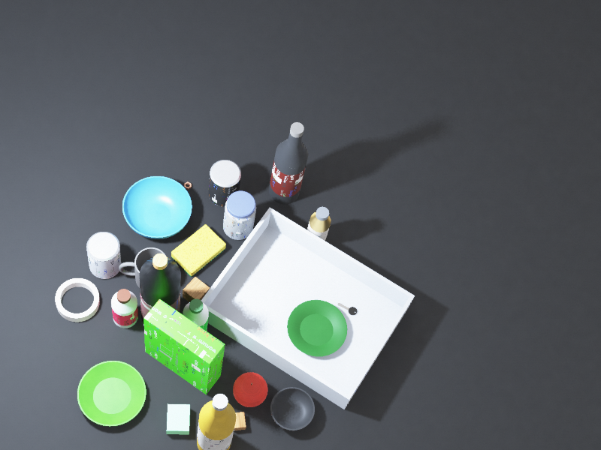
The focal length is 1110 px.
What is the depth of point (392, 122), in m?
2.863
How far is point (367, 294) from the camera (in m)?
2.641
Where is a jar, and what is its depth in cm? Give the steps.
Pixel: (239, 215)
Edge pixels: (224, 212), (254, 217)
Size in pixels = sqrt((254 - 224)^2 + (217 - 212)^2) = 30 px
Actual size ≈ 7.0 cm
Distance from the camera = focal length * actual size / size in pixels = 1110 * 7.0 / 30 = 259.0 cm
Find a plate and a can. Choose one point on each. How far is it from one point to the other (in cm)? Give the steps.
Plate: at (111, 393), depth ≈ 246.6 cm
Can: at (223, 181), depth ≈ 261.0 cm
Gap in the image plane ≈ 53.4 cm
Depth gap = 261.0 - 246.6 = 14.4 cm
Total distance = sqrt(gap in the image plane^2 + depth gap^2) = sqrt(53.4^2 + 14.4^2) = 55.3 cm
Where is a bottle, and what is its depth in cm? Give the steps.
Pixel: (288, 167)
Edge pixels: (274, 160), (305, 166)
Size in pixels = sqrt((305 - 274)^2 + (166 - 160)^2) = 32 px
Actual size ≈ 7.1 cm
Distance from the camera = focal length * actual size / size in pixels = 1110 * 7.1 / 32 = 246.3 cm
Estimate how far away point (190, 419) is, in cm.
246.4
